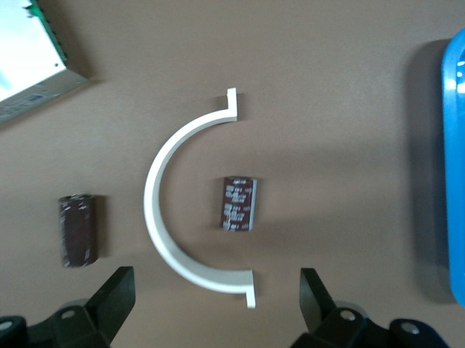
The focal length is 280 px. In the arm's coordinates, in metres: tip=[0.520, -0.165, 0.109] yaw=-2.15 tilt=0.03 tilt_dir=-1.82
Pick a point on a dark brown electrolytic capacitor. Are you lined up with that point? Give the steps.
Dark brown electrolytic capacitor: pixel (78, 220)
Where the gripper would land: (220, 231)
Gap right in the image ≈ -0.127 m
Gap up in the image ≈ 0.020 m
Image right, in the arm's axes = (cos(yaw), sin(yaw)) = (cos(-2.15), sin(-2.15)) = (-0.547, -0.837)
Image up, in the arm's axes = (-sin(yaw), cos(yaw)) = (0.837, -0.547)
Move = gap right × image right + gap up × image up = -0.127 × (-0.547, -0.837) + 0.020 × (0.837, -0.547) = (0.086, 0.095) m
Goal = tip + move = (0.520, -0.165) + (0.086, 0.095) = (0.606, -0.070) m
Distance to move = √(0.086² + 0.095²) = 0.128 m
Lined up (within 0.02 m)? 0.128 ≥ 0.02, so no
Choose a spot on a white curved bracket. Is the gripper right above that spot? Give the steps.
White curved bracket: pixel (223, 280)
Where the gripper would land: (220, 231)
Gap right in the image ≈ 0.001 m
Gap up in the image ≈ -0.044 m
Image right, in the arm's axes = (cos(yaw), sin(yaw)) = (cos(-2.15), sin(-2.15)) = (-0.547, -0.837)
Image up, in the arm's axes = (-sin(yaw), cos(yaw)) = (0.837, -0.547)
Move = gap right × image right + gap up × image up = 0.001 × (-0.547, -0.837) + (-0.044) × (0.837, -0.547) = (-0.037, 0.023) m
Goal = tip + move = (0.520, -0.165) + (-0.037, 0.023) = (0.483, -0.142) m
Distance to move = √((-0.037)² + 0.023²) = 0.044 m
Lined up (within 0.02 m)? 0.044 ≥ 0.02, so no
